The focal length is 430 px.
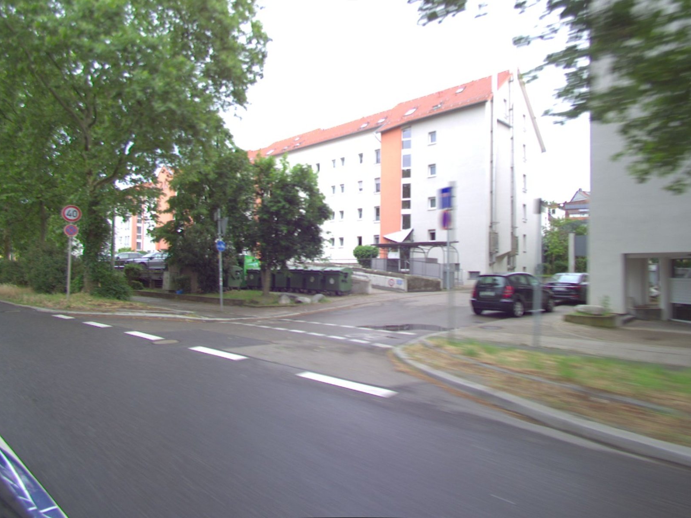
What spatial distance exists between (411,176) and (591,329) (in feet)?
86.2

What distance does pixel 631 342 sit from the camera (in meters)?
9.93

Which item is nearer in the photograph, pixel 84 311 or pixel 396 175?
pixel 84 311

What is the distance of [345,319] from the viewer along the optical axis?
49.5 feet

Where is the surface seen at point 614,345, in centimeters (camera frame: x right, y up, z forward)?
(573, -179, 905)

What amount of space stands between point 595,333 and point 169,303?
19129 mm

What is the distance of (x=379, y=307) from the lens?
1865cm

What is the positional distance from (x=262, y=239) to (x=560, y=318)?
12070 mm

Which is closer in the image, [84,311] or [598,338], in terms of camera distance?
[598,338]

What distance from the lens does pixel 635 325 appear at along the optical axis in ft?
46.0

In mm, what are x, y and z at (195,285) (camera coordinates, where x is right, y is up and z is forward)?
(-9230, -1606, 26779)

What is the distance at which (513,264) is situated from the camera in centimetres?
3539

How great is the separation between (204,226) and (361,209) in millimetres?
21061

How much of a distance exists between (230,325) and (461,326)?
22.4 ft

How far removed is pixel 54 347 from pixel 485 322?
38.6 ft

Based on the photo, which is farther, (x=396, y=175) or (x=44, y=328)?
(x=396, y=175)

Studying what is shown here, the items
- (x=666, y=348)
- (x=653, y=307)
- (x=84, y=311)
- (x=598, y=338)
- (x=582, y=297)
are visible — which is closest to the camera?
(x=666, y=348)

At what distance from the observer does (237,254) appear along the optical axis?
79.4 feet

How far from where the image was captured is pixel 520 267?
3719 centimetres

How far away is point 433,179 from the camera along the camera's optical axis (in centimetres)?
3546

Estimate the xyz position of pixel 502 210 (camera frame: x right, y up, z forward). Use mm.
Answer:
(12286, 3663, 33402)

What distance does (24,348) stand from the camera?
8.14 m

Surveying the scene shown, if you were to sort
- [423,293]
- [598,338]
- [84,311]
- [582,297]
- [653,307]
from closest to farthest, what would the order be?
1. [598,338]
2. [84,311]
3. [653,307]
4. [582,297]
5. [423,293]
